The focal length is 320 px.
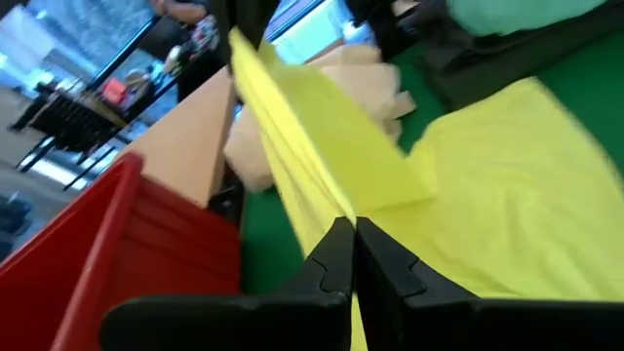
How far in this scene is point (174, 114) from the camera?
1.10m

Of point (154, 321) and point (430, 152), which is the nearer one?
point (154, 321)

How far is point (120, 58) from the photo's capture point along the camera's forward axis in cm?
306.0

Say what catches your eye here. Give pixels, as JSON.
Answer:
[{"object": "yellow garment", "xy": [331, 199]}]

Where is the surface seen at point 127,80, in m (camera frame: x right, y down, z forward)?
(-1.471, -0.770, 2.453)

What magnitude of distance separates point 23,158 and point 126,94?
195.3 cm

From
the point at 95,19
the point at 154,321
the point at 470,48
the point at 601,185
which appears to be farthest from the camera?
the point at 95,19

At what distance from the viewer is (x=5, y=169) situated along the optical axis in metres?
3.30

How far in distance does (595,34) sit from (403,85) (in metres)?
0.23

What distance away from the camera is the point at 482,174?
0.35 m

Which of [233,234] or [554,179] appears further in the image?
[233,234]

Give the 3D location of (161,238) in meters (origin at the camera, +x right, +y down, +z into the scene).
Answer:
(-0.188, 0.073, 0.384)

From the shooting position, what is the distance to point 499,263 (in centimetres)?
29.9

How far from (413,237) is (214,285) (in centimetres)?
26.5

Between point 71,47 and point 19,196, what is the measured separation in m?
1.83

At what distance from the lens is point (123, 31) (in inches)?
116.11

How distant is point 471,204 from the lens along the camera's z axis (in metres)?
0.35

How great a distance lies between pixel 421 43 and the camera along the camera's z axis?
48.8 centimetres
